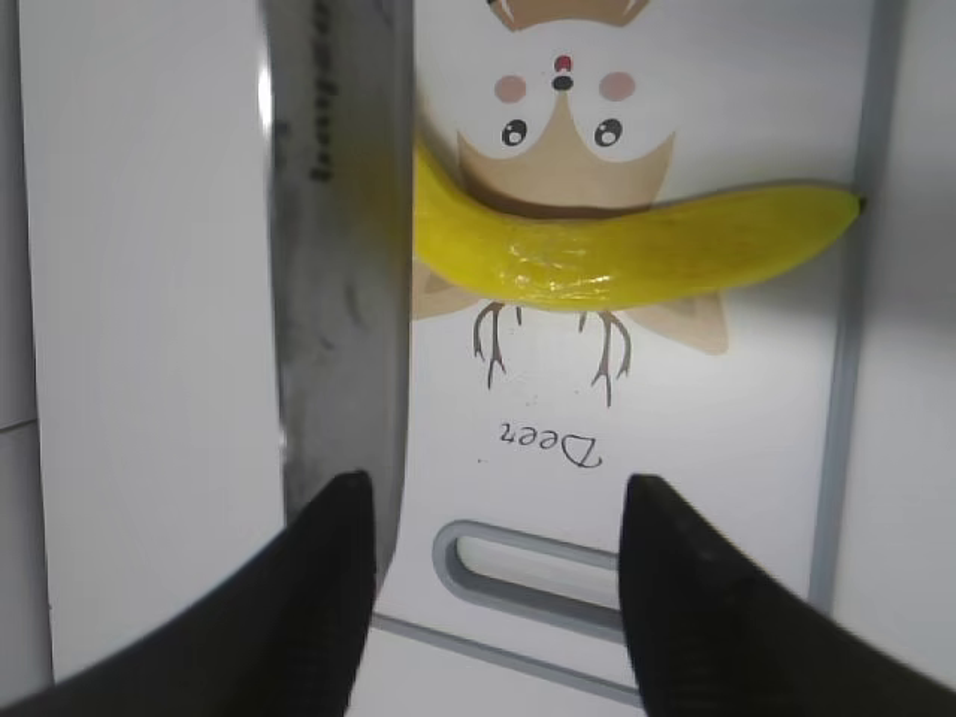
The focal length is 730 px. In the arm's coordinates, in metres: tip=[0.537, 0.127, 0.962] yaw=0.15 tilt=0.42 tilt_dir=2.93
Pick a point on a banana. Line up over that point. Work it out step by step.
Banana: pixel (728, 239)
Going straight down, the gripper lands at: (671, 321)
Offset right in the picture ≈ 0.021 m
Offset up in the picture ≈ 0.035 m
Picture right, in the arm's axes = (cos(yaw), sin(yaw)) = (cos(0.15), sin(0.15)) = (0.989, 0.149)
Picture up, in the arm's axes = (-sin(yaw), cos(yaw)) = (-0.149, 0.989)
Move = offset right × picture right + offset up × picture up = 0.021 × (0.989, 0.149) + 0.035 × (-0.149, 0.989) = (0.016, 0.038) m
New position = tip + move = (0.537, 0.127) + (0.016, 0.038) = (0.553, 0.165) m
Length of the move = √(0.016² + 0.038²) = 0.041 m
Lined up before moving (within 0.02 m)? 0.041 ≥ 0.02, so no
